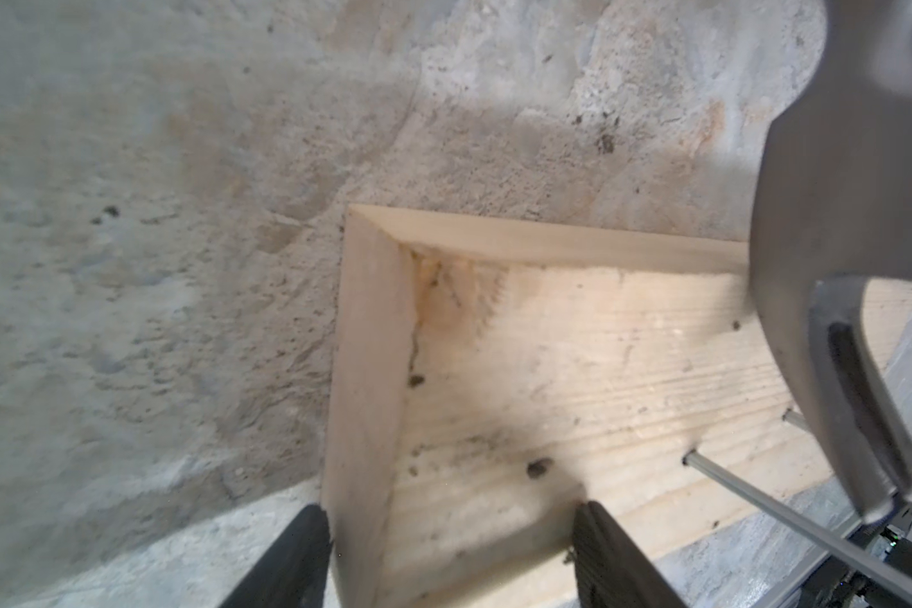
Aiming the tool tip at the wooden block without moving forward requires 0.02 meters right and 0.04 meters up.
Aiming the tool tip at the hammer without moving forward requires 0.07 meters right and 0.07 meters up.
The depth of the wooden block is 0.07 meters.
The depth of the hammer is 0.07 meters.
